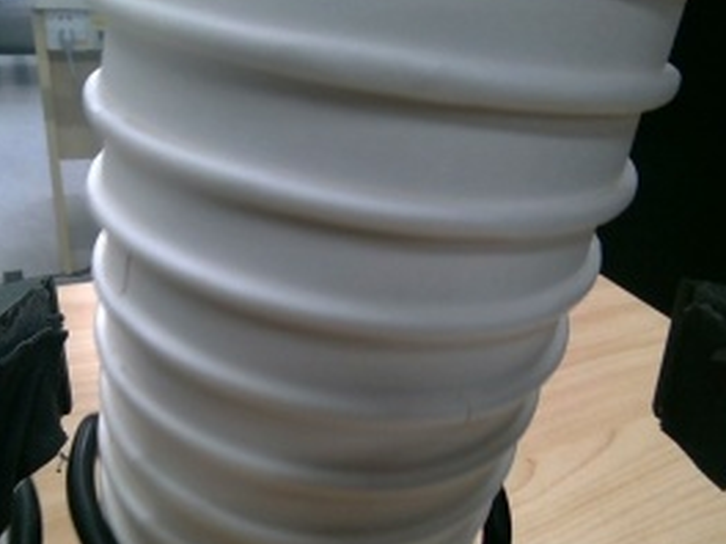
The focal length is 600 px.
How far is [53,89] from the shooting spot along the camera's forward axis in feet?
4.345

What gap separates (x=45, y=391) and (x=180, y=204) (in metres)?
0.039

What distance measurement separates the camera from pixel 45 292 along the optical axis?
8.2 cm

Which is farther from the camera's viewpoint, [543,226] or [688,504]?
[688,504]

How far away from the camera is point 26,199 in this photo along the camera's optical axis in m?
1.916

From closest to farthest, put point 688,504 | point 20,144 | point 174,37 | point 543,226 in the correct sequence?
point 174,37, point 543,226, point 688,504, point 20,144

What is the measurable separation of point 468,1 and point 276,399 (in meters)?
0.043

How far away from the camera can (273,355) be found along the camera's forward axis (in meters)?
0.064

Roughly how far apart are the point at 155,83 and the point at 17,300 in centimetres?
3.9

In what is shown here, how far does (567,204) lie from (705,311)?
1.17 inches

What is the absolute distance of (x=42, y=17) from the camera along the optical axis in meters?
1.245

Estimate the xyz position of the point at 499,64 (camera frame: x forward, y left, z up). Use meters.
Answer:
(0.053, -0.011, 0.018)

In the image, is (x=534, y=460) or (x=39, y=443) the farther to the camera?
(x=534, y=460)

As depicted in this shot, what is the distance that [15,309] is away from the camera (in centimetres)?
7.5

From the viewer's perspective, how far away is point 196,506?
0.075 metres

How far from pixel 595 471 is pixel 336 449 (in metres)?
0.308

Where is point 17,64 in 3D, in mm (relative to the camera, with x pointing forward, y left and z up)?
(3347, 2037, 1230)

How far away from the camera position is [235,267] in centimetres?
6.0

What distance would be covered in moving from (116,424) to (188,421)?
0.017m

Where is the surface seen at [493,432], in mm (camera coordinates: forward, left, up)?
(95, -20, -25)

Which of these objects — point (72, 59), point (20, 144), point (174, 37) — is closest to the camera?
point (174, 37)

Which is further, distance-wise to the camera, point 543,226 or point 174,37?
point 543,226

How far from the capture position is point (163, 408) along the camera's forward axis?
7.2cm
